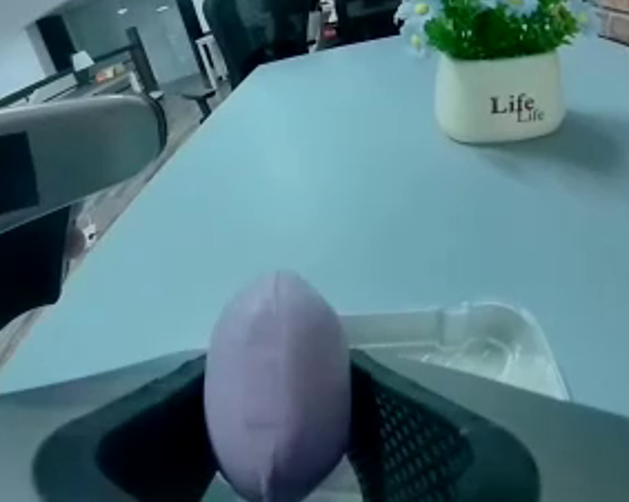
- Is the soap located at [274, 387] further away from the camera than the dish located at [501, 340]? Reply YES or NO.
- NO.
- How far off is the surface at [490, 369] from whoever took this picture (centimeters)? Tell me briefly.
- 14.0 cm from the camera.
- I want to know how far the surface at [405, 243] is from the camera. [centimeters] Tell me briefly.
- Estimated at 21.7 cm.
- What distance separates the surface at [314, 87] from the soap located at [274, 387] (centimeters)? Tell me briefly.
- I'd say 58.5 cm.
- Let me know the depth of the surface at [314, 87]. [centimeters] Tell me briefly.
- Roughly 56.2 cm from the viewpoint.
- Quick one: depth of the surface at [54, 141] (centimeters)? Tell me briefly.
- 6.7 cm, roughly.
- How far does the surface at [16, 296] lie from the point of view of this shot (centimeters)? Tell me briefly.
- Roughly 10.7 cm from the viewpoint.
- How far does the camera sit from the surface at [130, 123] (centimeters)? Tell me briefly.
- It's 8.1 cm away.
